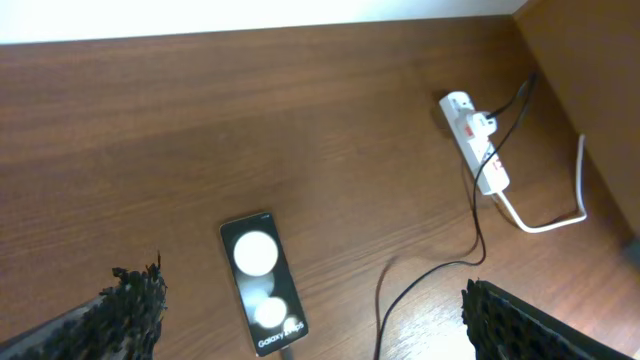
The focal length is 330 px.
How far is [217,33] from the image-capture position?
495mm

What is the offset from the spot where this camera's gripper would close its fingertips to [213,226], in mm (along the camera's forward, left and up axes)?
(315, 134, -24)

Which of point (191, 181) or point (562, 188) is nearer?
point (191, 181)

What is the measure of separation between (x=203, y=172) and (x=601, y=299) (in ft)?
2.64

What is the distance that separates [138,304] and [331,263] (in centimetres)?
38.6

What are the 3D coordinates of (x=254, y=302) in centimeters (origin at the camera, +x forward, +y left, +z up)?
(39.5, 8.1, -14.8)

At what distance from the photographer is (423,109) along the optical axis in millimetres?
620

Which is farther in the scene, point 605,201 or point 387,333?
point 605,201

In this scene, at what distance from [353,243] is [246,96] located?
26.9cm

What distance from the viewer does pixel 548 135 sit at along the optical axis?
76.0 cm

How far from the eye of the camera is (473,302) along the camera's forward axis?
0.310ft

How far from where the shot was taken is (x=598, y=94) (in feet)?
2.49

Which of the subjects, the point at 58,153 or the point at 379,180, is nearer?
the point at 58,153

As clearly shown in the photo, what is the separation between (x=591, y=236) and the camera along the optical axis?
2.322ft

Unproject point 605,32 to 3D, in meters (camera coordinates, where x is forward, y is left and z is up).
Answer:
(0.720, -0.637, 0.332)

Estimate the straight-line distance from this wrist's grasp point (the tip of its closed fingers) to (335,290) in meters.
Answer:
0.37

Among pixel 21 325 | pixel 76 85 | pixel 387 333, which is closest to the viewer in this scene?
pixel 21 325

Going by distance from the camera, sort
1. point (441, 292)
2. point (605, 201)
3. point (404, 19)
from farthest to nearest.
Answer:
point (605, 201), point (404, 19), point (441, 292)

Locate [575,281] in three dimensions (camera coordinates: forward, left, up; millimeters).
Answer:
(643, -510, -202)

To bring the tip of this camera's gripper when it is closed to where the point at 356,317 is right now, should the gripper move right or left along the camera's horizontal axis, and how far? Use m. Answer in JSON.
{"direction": "right", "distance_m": 0.050}

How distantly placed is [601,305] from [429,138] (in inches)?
19.56

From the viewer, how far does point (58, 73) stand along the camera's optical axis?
393 mm

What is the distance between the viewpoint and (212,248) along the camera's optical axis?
40.2 cm

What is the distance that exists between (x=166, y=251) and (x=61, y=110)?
0.21m

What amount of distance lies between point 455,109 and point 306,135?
31.1cm

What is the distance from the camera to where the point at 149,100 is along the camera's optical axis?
0.43 m

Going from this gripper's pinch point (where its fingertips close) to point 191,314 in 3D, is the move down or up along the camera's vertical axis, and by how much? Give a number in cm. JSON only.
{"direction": "down", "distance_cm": 12.0}
